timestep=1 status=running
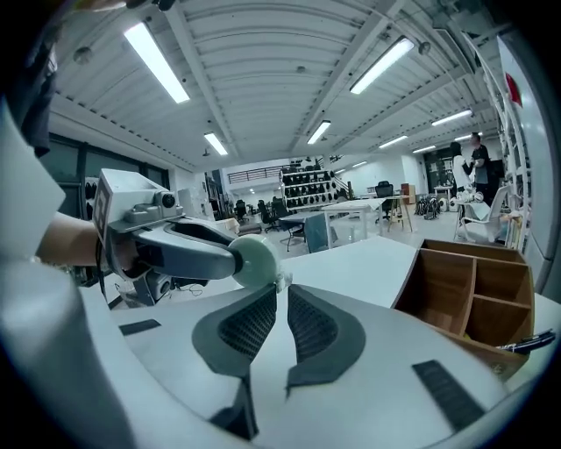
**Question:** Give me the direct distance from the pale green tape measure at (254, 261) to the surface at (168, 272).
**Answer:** 0.08 meters.

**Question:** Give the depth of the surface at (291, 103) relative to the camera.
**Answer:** 2.18 meters.

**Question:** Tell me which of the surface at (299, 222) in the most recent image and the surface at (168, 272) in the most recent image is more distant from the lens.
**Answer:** The surface at (299, 222) in the most recent image.

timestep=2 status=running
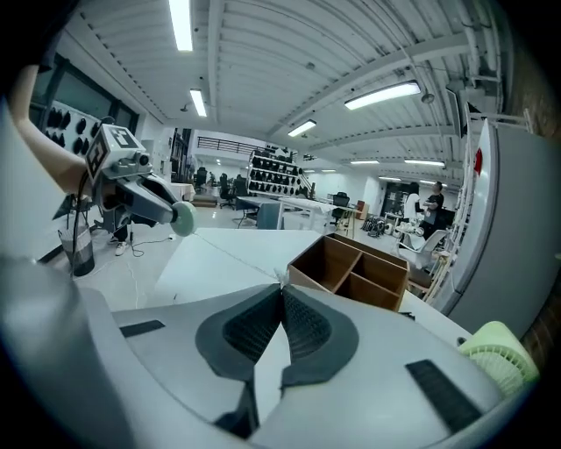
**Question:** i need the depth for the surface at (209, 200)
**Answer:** 4.18 meters.

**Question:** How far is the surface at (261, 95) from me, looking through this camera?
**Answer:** 2.25 meters.

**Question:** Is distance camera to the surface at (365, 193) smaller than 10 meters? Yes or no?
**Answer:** Yes.

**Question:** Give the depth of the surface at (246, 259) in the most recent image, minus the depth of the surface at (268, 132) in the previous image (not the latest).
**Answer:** -2.84 meters.

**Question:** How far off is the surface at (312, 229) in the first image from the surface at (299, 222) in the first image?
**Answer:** 0.23 meters.

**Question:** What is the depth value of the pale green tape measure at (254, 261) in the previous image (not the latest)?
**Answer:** 0.11 meters.

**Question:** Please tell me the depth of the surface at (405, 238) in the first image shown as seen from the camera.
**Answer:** 1.85 meters.

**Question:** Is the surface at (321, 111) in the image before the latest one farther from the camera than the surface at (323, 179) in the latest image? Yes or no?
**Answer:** No.

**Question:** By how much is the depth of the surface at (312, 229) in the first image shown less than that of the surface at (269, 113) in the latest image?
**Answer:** 0.99 meters.

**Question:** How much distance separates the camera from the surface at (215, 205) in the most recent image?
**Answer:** 4.25 meters.

